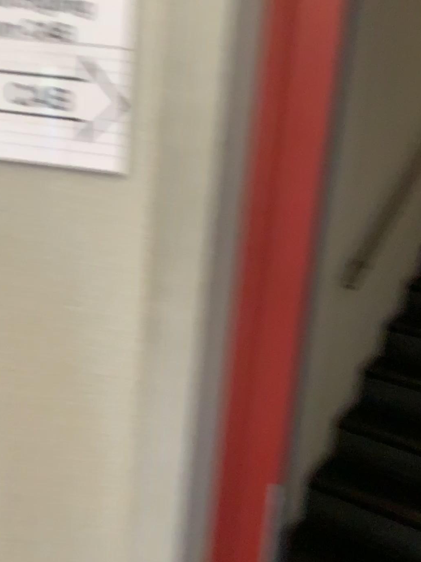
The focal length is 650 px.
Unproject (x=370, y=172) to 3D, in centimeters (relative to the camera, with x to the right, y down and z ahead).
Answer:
(61, -41, 246)

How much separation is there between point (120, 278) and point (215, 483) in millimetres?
320

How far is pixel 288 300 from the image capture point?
85cm

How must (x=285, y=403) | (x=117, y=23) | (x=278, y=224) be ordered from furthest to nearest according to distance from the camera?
1. (x=285, y=403)
2. (x=278, y=224)
3. (x=117, y=23)

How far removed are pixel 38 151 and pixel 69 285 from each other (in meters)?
0.17

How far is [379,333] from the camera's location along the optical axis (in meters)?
3.12

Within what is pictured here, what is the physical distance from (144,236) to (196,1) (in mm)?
262

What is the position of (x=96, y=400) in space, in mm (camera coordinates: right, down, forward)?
(-147, 154, 832)

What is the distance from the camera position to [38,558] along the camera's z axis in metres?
0.91

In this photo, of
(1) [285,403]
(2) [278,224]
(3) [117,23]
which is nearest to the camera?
(3) [117,23]

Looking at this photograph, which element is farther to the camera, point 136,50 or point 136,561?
point 136,561

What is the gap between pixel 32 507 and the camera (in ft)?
2.92

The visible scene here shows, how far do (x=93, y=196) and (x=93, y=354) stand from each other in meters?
0.20

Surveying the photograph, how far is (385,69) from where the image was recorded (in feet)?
7.85

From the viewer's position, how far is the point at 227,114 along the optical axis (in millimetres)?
727

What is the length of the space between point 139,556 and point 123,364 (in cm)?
26

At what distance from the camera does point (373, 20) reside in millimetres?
2213

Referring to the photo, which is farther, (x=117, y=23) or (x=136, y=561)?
(x=136, y=561)

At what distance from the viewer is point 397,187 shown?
2.77m

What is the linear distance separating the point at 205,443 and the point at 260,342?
151 mm

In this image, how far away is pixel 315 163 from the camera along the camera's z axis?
0.80 m

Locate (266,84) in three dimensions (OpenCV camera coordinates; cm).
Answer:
(7, -24, 77)
